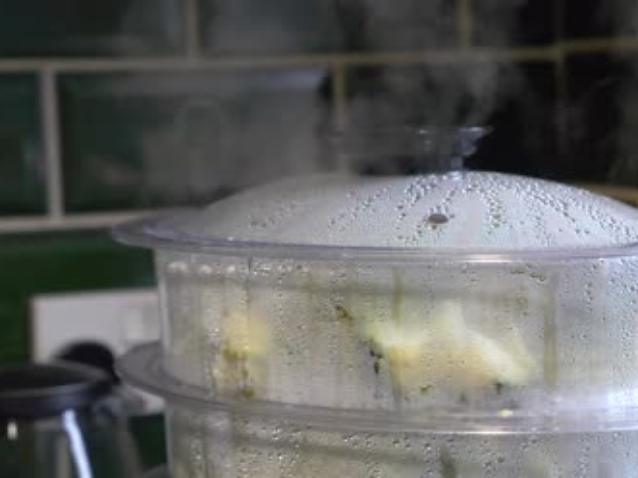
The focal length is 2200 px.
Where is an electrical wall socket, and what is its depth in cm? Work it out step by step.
Pixel: (95, 324)
Edge pixels: (31, 317), (159, 330)
Size in the image = sqrt((159 - 31)**2 + (330 - 317)**2) = 129 px
True size ~ 8.9 cm
Depth = focal length * true size / size in the image = 2200 * 8.9 / 129 = 151.8 cm
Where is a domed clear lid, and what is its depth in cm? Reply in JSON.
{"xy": [428, 216], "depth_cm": 107.9}
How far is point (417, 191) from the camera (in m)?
1.105
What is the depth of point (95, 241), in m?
1.553
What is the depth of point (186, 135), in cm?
155.5
